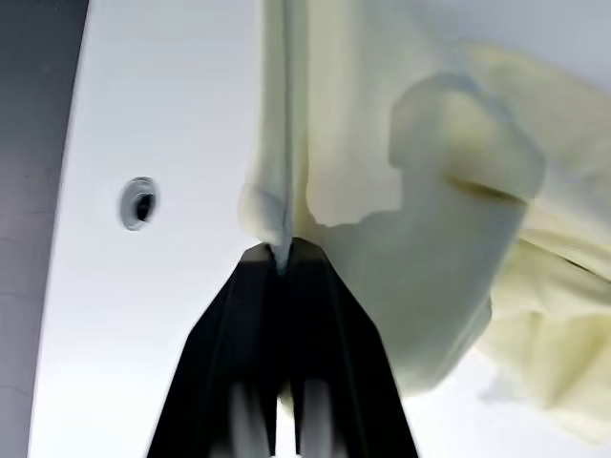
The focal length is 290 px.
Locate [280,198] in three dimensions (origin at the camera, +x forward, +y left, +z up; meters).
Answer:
(0.085, 0.007, 0.013)

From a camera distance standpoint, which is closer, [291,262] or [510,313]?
[291,262]

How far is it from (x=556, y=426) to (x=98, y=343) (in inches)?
15.87

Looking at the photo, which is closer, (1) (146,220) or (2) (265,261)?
(2) (265,261)

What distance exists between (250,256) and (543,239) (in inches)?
6.14

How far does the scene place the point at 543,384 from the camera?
0.491 feet

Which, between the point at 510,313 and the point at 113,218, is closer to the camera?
the point at 510,313

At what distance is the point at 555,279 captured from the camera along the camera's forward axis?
147 mm

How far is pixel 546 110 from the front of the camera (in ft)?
0.53

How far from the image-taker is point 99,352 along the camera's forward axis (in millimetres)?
322

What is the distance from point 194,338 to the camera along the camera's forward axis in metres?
0.06

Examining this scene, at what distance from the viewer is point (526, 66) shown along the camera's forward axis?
171mm

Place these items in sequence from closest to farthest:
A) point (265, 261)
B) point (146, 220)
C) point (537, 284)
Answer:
point (265, 261), point (537, 284), point (146, 220)

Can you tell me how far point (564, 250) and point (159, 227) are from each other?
0.34 m

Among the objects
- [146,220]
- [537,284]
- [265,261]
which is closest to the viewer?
[265,261]

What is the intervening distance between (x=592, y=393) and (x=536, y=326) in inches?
1.57

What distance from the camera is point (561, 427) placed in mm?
146

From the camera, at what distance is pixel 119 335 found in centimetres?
31.3

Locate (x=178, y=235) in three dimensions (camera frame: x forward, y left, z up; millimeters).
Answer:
(300, 132, 8)

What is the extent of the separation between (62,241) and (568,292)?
0.51 m

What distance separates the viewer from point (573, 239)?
5.77 inches

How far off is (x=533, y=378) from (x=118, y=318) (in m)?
0.36

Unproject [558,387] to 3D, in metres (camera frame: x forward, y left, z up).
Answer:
(0.147, -0.130, -0.075)
